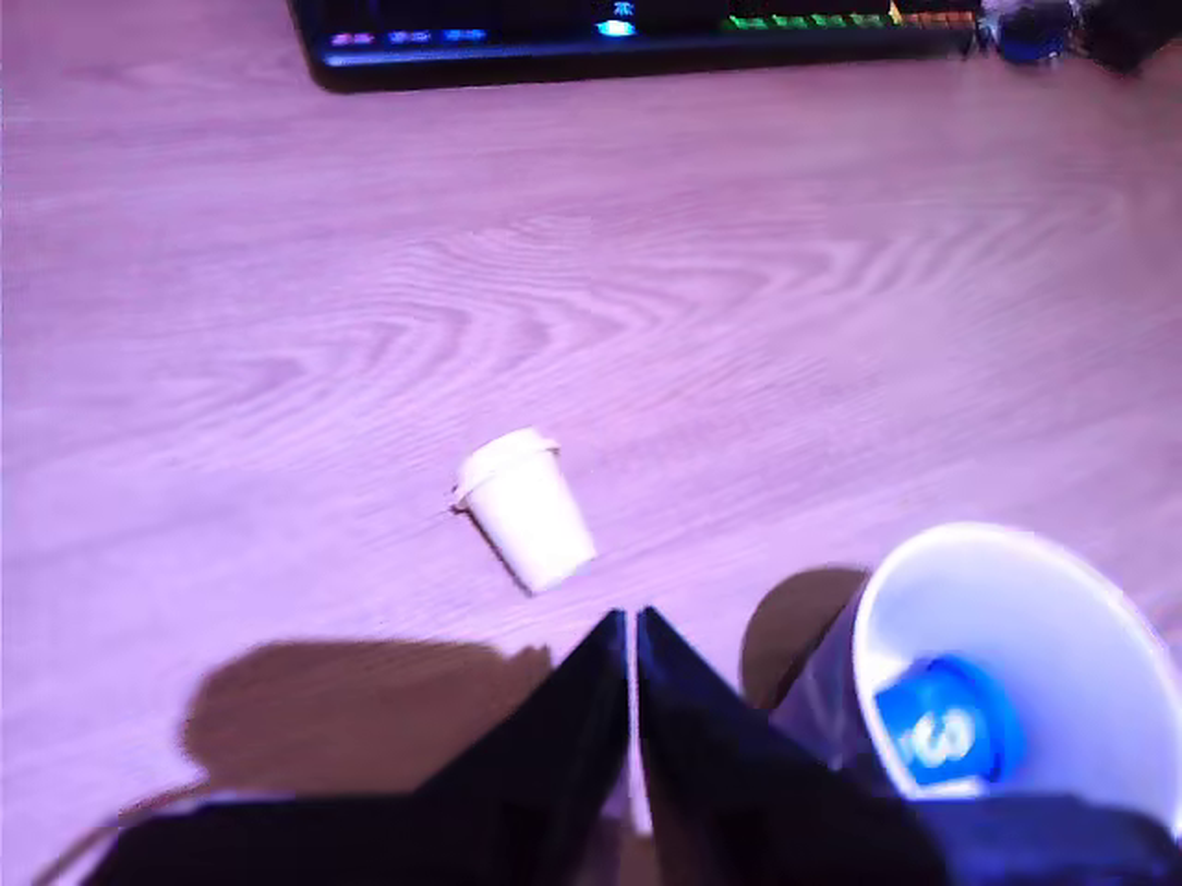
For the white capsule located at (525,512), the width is 3.0 cm.
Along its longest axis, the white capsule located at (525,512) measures 4.8 cm.
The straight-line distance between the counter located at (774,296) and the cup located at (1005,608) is 16.7 cm.
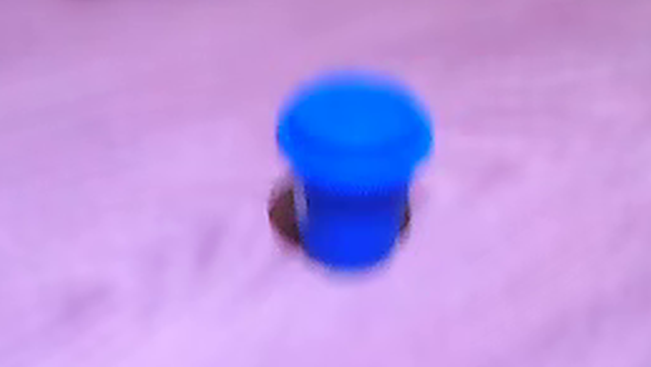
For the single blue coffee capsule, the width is 2.8 cm.
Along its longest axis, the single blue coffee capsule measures 4.8 cm.
